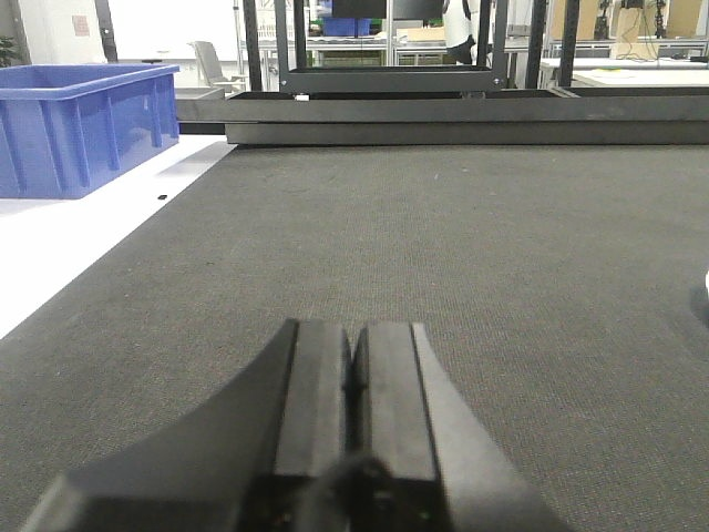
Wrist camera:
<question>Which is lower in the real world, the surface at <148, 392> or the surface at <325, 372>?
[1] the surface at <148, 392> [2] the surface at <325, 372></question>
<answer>1</answer>
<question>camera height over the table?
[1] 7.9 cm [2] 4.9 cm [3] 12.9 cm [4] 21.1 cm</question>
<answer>4</answer>
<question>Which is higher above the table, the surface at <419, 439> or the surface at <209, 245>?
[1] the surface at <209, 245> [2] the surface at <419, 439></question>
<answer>2</answer>
